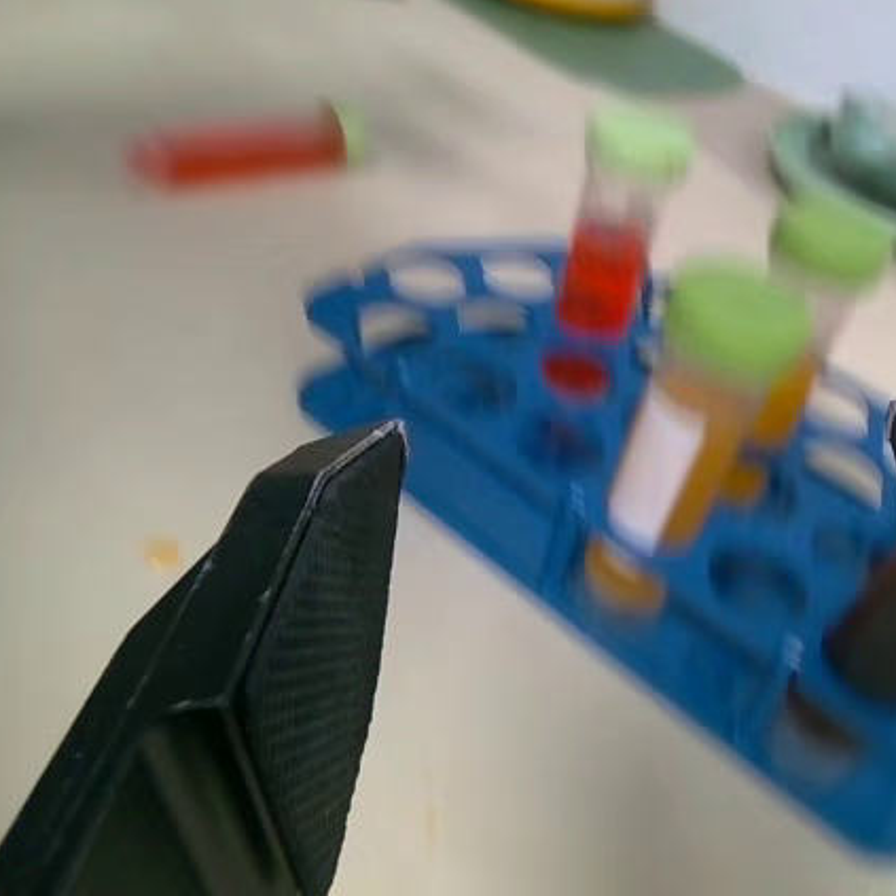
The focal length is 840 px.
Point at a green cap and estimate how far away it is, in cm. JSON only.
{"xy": [733, 323], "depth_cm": 18.4}
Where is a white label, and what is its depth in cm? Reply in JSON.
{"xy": [666, 431], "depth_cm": 20.3}
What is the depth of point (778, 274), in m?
0.24
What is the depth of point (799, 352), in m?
0.19
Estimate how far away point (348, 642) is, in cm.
7.8
